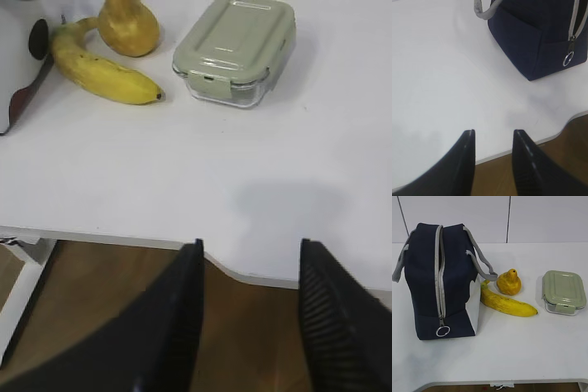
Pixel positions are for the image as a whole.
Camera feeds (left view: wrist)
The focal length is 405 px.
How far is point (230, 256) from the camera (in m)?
0.35
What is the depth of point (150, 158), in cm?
41.7
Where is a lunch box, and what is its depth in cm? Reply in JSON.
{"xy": [235, 50], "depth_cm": 41.5}
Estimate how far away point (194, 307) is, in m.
0.10
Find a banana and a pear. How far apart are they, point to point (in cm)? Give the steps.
Banana: at (99, 69), depth ≈ 44.6 cm
Pear: at (129, 25), depth ≈ 47.4 cm
Difference across the image ≈ 6.3 cm
Depth difference = 47.4 - 44.6 = 2.8 cm
Distance = √(difference across the image² + depth difference²) = √(6.3² + 2.8²) = 6.9 cm
